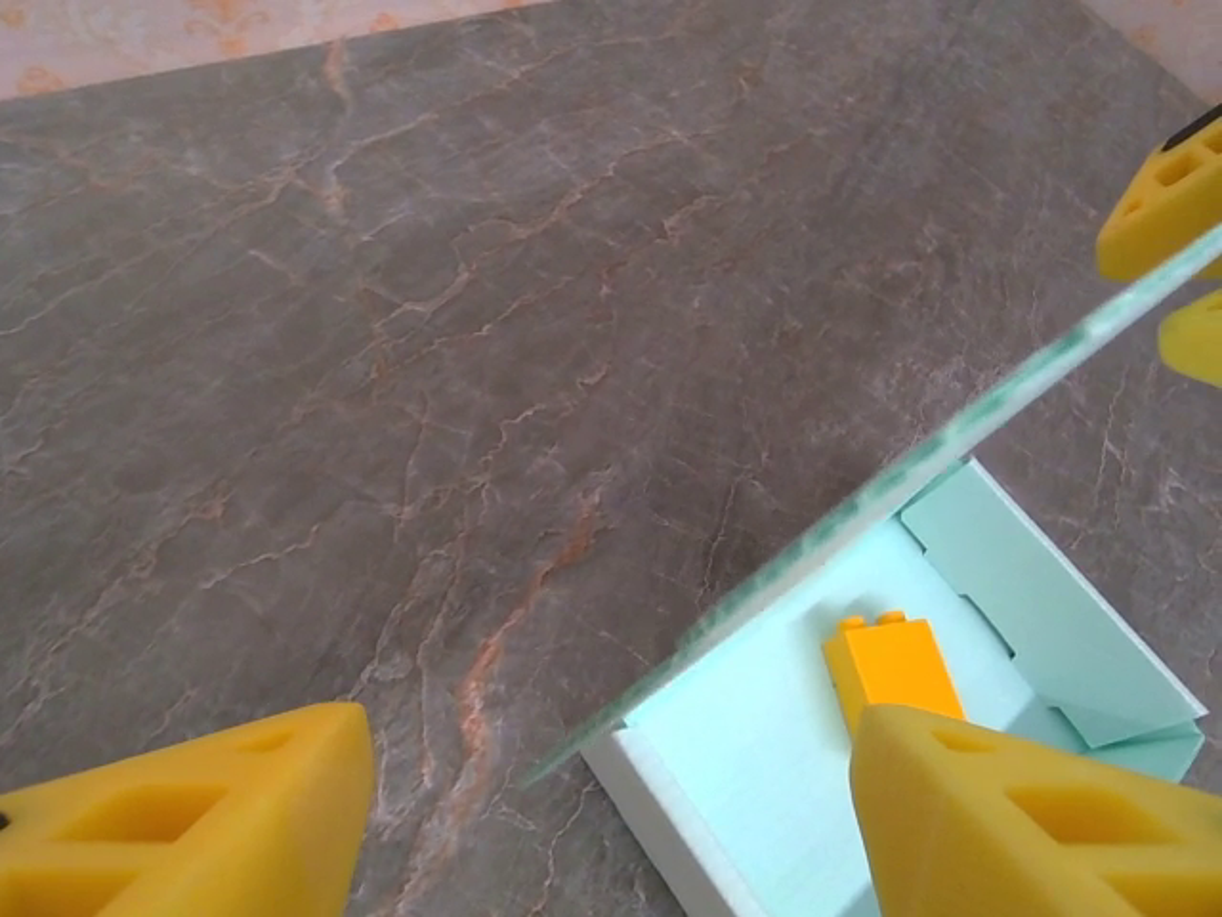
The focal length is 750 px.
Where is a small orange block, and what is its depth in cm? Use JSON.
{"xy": [884, 663], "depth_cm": 22.9}
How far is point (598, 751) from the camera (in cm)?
19.2
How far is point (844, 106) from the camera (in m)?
0.408
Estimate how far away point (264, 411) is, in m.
0.237
